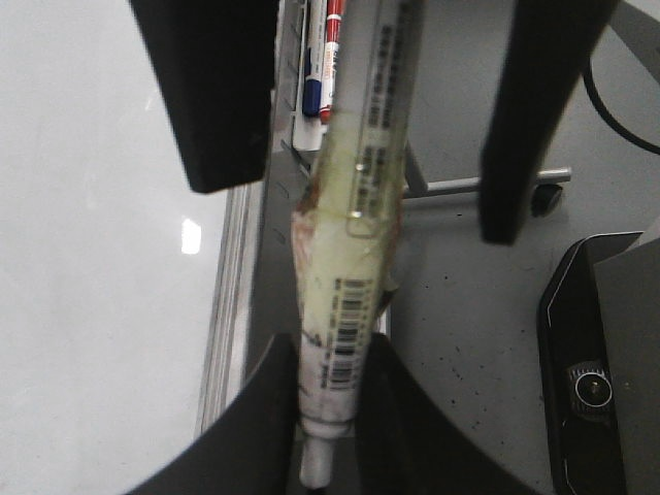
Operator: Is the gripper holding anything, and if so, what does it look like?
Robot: It seems to be holding a pale, slender tube-like object with dark printed markings along its side.
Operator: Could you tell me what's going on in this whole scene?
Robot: Dark gripper fingers are in the foreground around a pale, slender object with printing on it. Behind them is a large white board with a tray of pens along its edge, seen at a tilt. The floor is grey, and there is a black object with a round dial-like part at the lower right.
Operator: Where along the depth axis is pixel (183, 48), counting from the camera?
Robot: The depth is 8.5 cm.
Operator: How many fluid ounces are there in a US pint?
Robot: There are 16 US fluid ounces in a US pint.
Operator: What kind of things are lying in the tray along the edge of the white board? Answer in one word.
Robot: Markers
